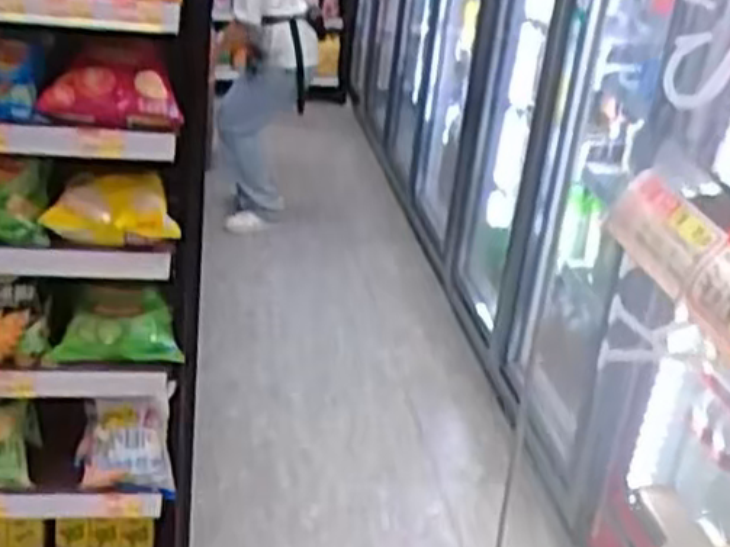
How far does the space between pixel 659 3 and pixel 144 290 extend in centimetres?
165.9

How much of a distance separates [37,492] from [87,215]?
1.856 feet

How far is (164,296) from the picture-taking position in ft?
6.077

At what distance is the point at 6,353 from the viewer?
70.48 inches

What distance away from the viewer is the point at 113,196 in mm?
1674

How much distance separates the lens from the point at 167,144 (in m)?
1.646

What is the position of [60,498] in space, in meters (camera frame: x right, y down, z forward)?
(-0.573, 0.423, 1.924)

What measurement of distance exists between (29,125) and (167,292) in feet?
1.312

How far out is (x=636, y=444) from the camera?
2.618m

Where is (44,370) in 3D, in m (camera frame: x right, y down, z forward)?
(-0.567, 0.172, 1.807)

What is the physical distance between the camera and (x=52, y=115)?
5.320ft

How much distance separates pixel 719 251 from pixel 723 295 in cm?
2.1

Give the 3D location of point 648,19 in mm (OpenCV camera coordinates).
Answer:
(766, -688, 2815)

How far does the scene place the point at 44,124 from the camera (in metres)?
1.597

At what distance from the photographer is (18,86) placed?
1.624 metres

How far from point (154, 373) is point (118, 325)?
4.25 inches

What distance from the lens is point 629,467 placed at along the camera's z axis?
260.5cm
